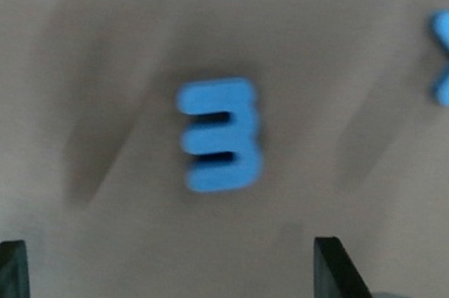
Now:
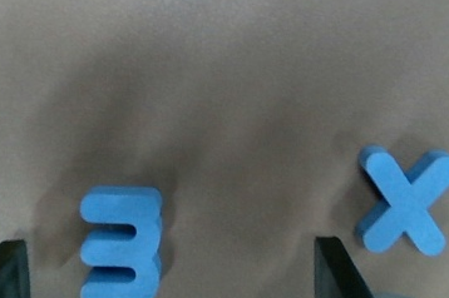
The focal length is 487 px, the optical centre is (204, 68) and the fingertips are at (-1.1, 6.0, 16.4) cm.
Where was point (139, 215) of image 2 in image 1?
[234, 102]
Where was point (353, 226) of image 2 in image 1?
[426, 85]
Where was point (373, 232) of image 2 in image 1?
[446, 88]
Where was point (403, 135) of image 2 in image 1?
out of view
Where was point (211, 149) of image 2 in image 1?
[290, 33]
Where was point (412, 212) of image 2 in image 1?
out of view
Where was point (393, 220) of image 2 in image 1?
out of view
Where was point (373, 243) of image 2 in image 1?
[447, 98]
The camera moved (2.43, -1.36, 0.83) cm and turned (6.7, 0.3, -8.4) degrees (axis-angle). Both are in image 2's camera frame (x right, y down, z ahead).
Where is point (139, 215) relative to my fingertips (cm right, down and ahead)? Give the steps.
Same point in image 1: (234, 102)
Lens distortion: small
With the camera's turn undone = (234, 102) rotated by (-6.7, -0.3, 8.4) degrees = (222, 164)
Shift in x = 222 - 139 = 83 px
Pixels from centre = 222 - 204 = 18 px
Depth = (focal length * move right - pixels from centre * move ahead) / shift = (487 * 2.43 - 18 * 0.83) / 83 = (1183.41 - 14.94) / 83 = 1168.47 / 83 = 14.1 cm
Right of the camera = (x - centre x) * depth / focal length = (139 - 204) * 14.1 / 487 = -1.9 cm
Down from the camera = (y - centre y) * depth / focal length = (215 - 68) * 14.1 / 487 = 4.3 cm
Offset = (right, down, depth) - fingertips = (-1.9, 4.3, 14.1) - (-1.1, 6.0, 16.4) = (-0.8, -1.7, -2.3) cm
Between the fingers? no
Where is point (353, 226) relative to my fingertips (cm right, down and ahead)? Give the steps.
Same point in image 1: (426, 85)
Lens distortion: small
With the camera's turn undone = (426, 85) rotated by (-6.7, -0.3, 8.4) degrees = (417, 175)
Shift in x = 417 - 353 = 64 px
Pixels from centre = 417 - 204 = 213 px
Depth = (focal length * move right - pixels from centre * move ahead) / shift = (487 * 2.43 - 213 * 0.83) / 64 = (1183.41 - 176.79) / 64 = 1006.62 / 64 = 15.7 cm
Right of the camera = (x - centre x) * depth / focal length = (353 - 204) * 15.7 / 487 = 4.8 cm
Down from the camera = (y - centre y) * depth / focal length = (226 - 68) * 15.7 / 487 = 5.1 cm
Offset = (right, down, depth) - fingertips = (4.8, 5.1, 15.7) - (-1.1, 6.0, 16.4) = (5.9, -0.9, -0.7) cm
Between the fingers? no
